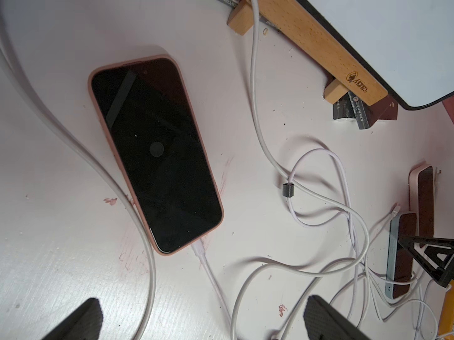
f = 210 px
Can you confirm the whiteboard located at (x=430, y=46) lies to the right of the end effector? Yes.
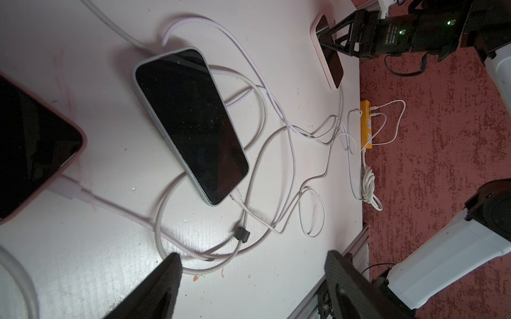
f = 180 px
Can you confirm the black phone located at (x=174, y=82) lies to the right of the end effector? No.
